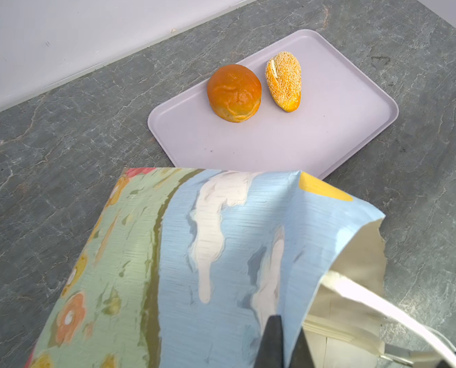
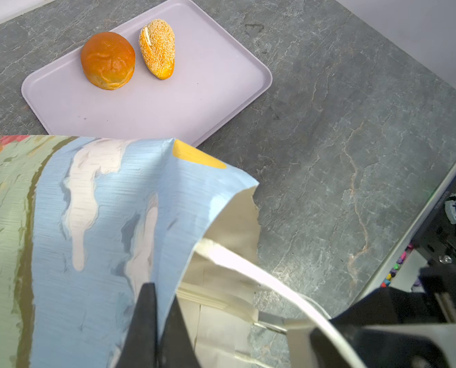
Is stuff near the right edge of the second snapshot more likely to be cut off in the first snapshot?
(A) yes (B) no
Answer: A
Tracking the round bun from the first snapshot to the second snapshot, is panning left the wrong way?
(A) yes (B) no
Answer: B
